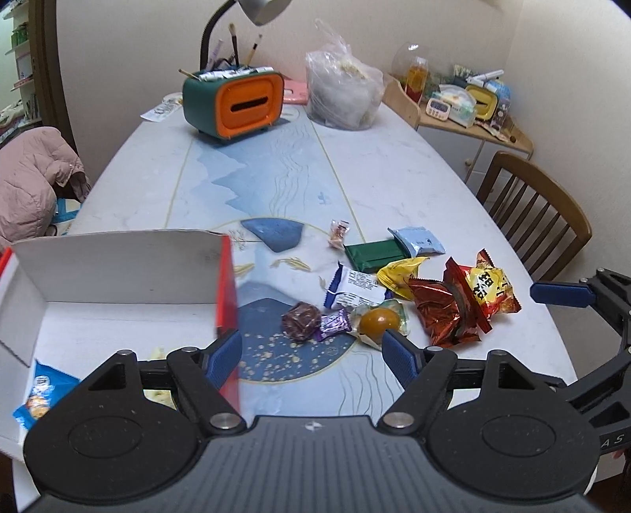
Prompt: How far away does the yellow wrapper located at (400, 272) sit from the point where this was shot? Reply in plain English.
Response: Roughly 13.7 inches from the viewpoint.

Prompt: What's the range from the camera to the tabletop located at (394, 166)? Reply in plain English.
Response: 23.7 inches, roughly.

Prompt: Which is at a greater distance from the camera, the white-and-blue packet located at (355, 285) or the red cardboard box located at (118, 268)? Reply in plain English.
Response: I think the white-and-blue packet.

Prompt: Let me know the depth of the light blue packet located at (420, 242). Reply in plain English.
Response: Approximately 16.2 inches.

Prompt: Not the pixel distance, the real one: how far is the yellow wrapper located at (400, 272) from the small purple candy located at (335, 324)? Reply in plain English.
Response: About 4.1 inches.

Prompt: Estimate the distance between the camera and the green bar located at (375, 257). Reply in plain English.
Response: About 15.5 inches from the camera.

